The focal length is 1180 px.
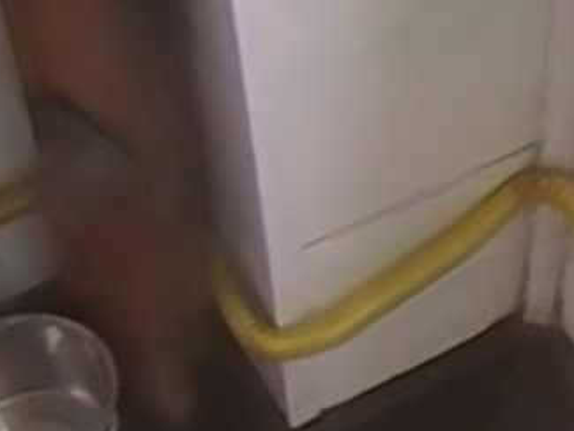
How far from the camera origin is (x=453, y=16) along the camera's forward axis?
595 millimetres

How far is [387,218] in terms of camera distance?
26.14 inches

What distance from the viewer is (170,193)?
69.9cm

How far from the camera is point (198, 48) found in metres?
0.589

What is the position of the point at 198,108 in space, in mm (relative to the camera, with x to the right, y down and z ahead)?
(-47, -57, 633)

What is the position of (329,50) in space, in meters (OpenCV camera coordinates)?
(0.021, -0.081, 0.579)

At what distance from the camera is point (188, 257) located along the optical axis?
726 mm

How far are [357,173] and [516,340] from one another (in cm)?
21.9

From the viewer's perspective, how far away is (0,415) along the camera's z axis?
2.752ft

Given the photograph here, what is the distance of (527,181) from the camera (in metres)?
0.690

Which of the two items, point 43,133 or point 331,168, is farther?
point 43,133

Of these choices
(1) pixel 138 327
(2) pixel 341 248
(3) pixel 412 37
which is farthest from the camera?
(1) pixel 138 327

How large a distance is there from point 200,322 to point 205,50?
0.225 m

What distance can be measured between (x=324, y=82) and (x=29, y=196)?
25.7 centimetres

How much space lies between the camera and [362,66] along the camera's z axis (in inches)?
23.49

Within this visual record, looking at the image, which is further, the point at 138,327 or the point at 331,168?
the point at 138,327

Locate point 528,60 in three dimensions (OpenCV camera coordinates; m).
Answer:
(0.130, -0.083, 0.630)

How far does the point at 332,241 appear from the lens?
2.164 feet

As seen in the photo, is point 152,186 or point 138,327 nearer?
point 152,186

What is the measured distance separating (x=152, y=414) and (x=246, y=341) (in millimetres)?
149

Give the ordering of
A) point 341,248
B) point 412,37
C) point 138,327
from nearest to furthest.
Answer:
1. point 412,37
2. point 341,248
3. point 138,327

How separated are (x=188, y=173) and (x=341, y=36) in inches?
5.86

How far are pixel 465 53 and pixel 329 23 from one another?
3.45 inches
